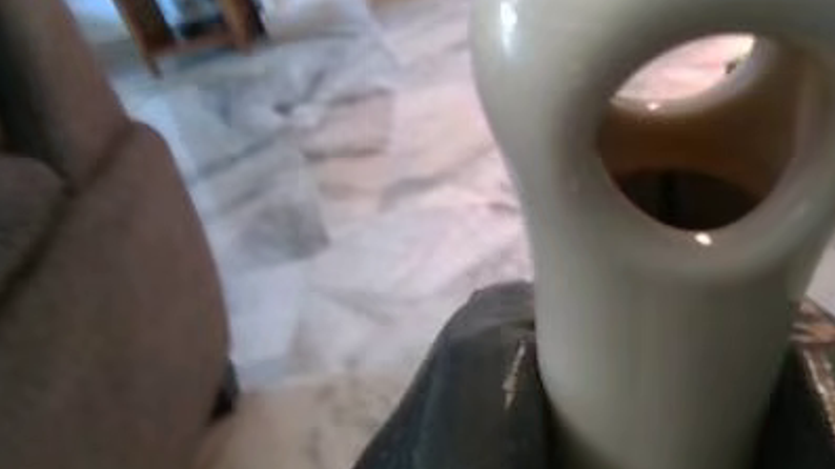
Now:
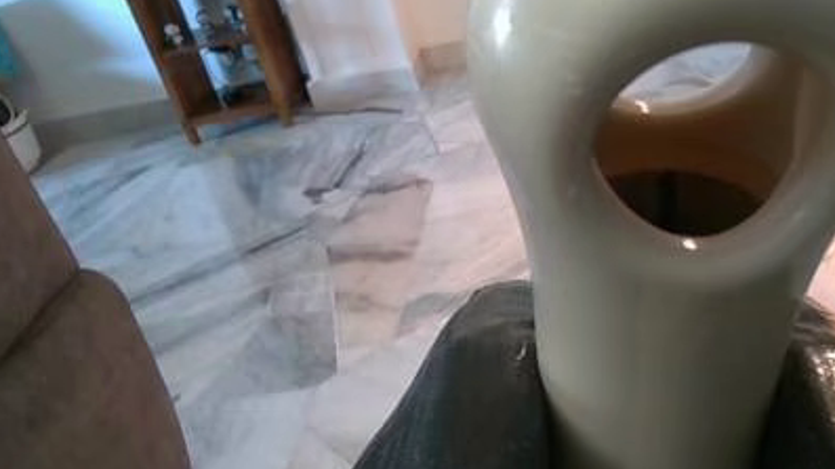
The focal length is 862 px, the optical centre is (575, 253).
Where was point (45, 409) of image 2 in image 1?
[123, 224]
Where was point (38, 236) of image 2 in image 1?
[101, 87]
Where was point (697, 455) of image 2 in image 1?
on the gripper
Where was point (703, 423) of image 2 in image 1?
on the gripper
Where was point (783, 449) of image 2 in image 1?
on the gripper
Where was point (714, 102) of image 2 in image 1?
on the gripper
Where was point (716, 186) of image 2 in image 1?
on the gripper
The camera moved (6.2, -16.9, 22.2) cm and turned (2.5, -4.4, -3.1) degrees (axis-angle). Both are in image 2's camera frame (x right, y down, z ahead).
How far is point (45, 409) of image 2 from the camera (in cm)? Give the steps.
In image 1: (123, 224)
Lens distortion: small
With the camera's turn undone = (123, 224) rotated by (-2.5, 4.4, 3.1) degrees = (206, 240)
Shift in y = 240 − 409 = -169 px
Pixels from centre = 240 − 253 = -13 px
Depth = (focal length × move down − pixels from centre × move ahead) ÷ shift = (862 × (-16.9) − (-13) × 22.2) ÷ (-169) = (-14567.8 − (-288.6)) ÷ (-169) = -14279.2 ÷ (-169) = 84.5 cm
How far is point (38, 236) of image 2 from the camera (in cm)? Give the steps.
In image 1: (101, 87)
Lens distortion: small
With the camera's turn undone = (101, 87) rotated by (-2.5, 4.4, 3.1) degrees = (195, 109)
Shift in x = 195 − 38 = 157 px
Pixels from centre = 195 − 575 = -380 px
Depth = (focal length × move right − pixels from centre × move ahead) ÷ shift = (862 × 6.2 − (-380) × 22.2) ÷ 157 = (5344.4 − (-8436)) ÷ 157 = 13780.4 ÷ 157 = 87.8 cm
